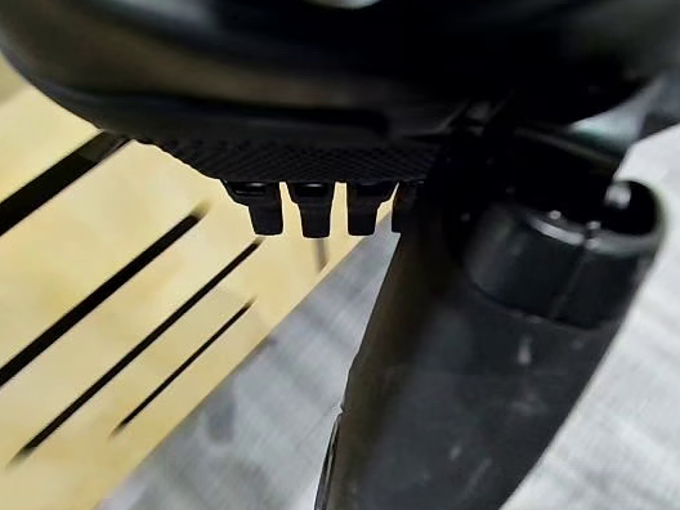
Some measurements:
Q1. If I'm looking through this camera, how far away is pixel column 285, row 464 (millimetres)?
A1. About 529 millimetres from the camera.

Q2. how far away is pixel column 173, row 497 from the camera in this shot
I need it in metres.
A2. That's 0.515 metres.

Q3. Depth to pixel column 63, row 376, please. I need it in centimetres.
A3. Close to 29.9 centimetres.

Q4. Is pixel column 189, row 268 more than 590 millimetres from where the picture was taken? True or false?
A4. false

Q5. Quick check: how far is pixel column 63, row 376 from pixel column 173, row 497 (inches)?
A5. Estimated: 12.8 inches.

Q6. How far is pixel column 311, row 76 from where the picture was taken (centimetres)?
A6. Depth: 5.3 centimetres.

